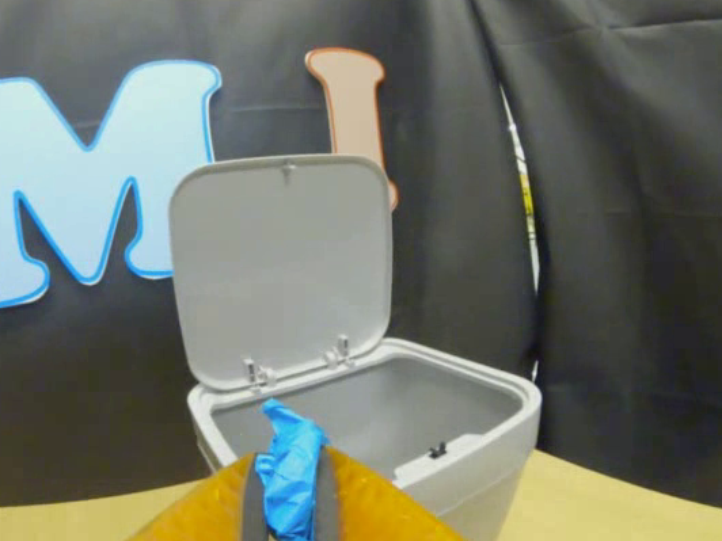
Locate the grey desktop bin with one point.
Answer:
(494,422)

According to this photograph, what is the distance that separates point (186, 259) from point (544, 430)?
2.723 feet

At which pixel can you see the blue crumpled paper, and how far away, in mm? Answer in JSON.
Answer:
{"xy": [291, 495], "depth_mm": 108}

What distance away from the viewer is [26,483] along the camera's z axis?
1.362 feet

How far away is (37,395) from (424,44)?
1.004 meters

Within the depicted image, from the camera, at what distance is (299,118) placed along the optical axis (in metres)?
0.639

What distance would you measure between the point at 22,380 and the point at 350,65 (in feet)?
2.486

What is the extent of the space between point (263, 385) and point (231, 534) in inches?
12.09

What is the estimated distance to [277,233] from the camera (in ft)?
1.230

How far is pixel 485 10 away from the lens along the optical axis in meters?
0.847

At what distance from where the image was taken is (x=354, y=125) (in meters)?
0.696

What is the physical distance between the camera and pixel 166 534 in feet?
0.247

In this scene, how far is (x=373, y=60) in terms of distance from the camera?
0.712 m

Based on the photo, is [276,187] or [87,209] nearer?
[276,187]

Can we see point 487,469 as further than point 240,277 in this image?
No

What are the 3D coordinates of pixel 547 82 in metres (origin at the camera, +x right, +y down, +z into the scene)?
(0.407, -0.433, 0.769)

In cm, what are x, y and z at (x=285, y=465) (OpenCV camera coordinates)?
(-2.1, 6.8, 12.0)

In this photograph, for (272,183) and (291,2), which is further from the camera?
(291,2)

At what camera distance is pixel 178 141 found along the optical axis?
1.690 ft
